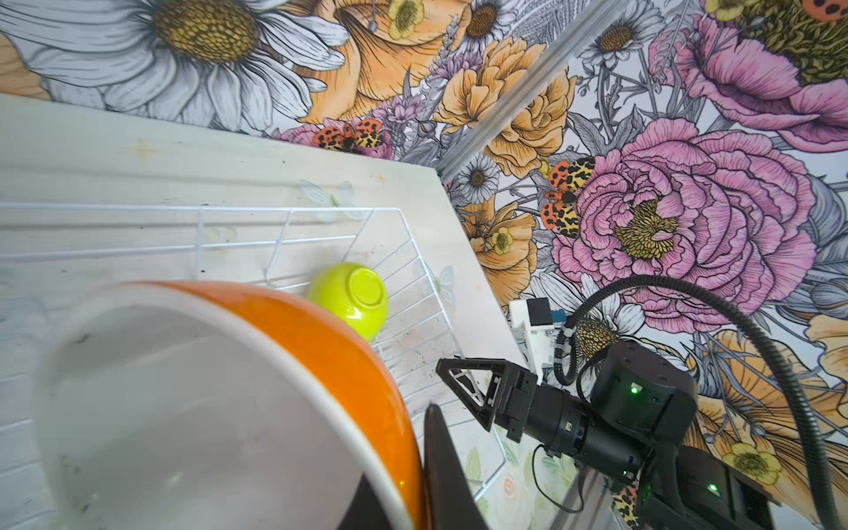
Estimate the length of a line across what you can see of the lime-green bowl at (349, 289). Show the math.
Physical size ≈ 9.9 cm
Edge pixels: (321, 272), (386, 317)
Size in the image = sqrt((386 - 321)^2 + (317 - 272)^2) = 79 px
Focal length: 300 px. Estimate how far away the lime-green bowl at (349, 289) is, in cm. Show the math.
Depth = focal length * physical size / size in the image = 300 * 9.9 / 79 = 37.6 cm
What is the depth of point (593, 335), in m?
0.622
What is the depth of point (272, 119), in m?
0.491
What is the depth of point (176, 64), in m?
0.368
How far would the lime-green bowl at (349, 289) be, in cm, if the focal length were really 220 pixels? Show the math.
Depth = focal length * physical size / size in the image = 220 * 9.9 / 79 = 27.6 cm
